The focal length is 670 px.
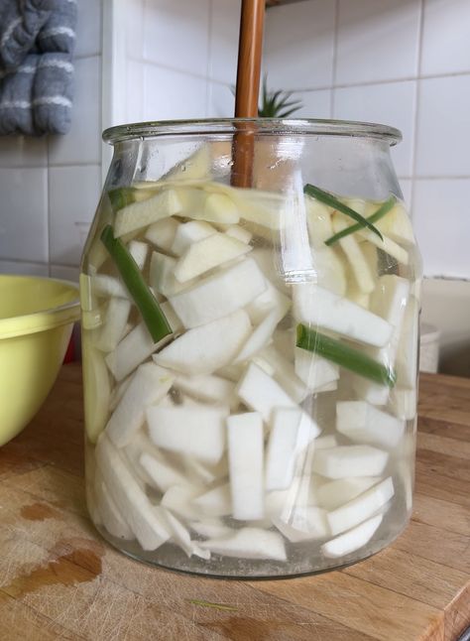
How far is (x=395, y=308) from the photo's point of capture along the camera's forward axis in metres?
0.43

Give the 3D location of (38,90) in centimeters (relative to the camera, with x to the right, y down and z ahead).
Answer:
(-30, -35, 102)

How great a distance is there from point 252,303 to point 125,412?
0.11 m

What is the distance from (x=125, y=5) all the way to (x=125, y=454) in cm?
80

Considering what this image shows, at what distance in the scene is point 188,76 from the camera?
1129 millimetres

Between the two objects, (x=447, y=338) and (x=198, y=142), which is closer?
(x=198, y=142)

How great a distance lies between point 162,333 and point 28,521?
0.62ft

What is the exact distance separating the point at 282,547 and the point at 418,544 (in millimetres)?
108

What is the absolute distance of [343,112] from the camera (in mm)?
1148

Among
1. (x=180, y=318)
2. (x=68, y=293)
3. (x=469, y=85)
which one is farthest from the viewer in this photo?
(x=469, y=85)

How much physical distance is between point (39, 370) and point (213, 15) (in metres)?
0.82

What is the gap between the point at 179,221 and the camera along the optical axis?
40 cm

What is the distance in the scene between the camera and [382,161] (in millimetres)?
450

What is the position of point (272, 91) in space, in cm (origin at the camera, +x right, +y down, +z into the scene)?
(7, -42, 123)

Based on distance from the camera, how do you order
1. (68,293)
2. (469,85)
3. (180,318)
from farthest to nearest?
(469,85)
(68,293)
(180,318)

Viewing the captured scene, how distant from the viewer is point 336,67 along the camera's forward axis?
45.3 inches

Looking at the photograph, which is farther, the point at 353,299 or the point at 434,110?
the point at 434,110

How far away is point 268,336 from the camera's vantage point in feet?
1.27

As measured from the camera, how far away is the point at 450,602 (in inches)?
15.0

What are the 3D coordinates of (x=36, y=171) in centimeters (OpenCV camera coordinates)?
(-34, -25, 114)

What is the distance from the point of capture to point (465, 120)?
1.03m

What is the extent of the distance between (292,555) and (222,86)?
0.98 metres

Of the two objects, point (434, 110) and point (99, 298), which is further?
point (434, 110)
